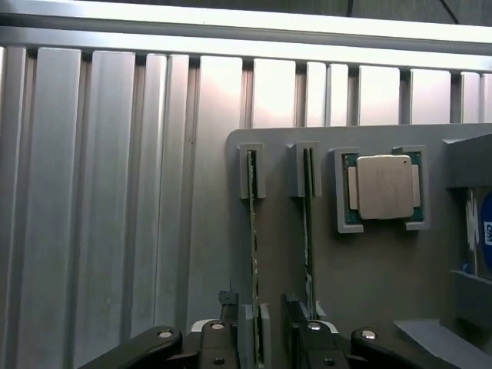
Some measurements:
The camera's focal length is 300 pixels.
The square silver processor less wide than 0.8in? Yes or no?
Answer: No
